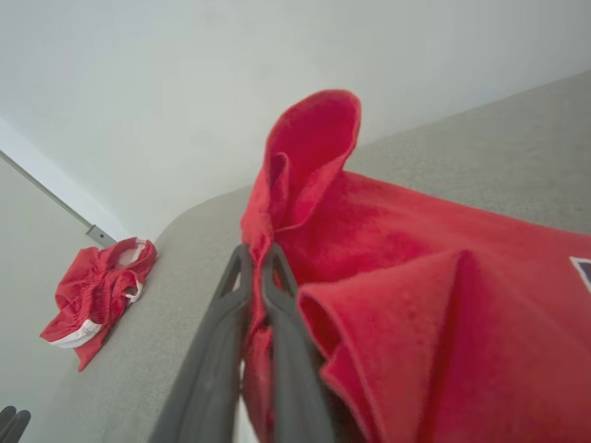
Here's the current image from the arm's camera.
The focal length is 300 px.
direct distance the surface at [143, 227]–the surface at [356, 160] ... 92 centimetres
range to the surface at [143, 227] ... 105 centimetres
lens-to-surface at [434, 180] distance ... 27 centimetres
spatial distance the surface at [109, 353] to the surface at [215, 210] ... 27 centimetres
depth reading for the surface at [356, 160] ... 37 centimetres
further back: the surface at [61, 151] or the surface at [247, 58] ... the surface at [61, 151]
the surface at [215, 210] camera range ... 52 centimetres
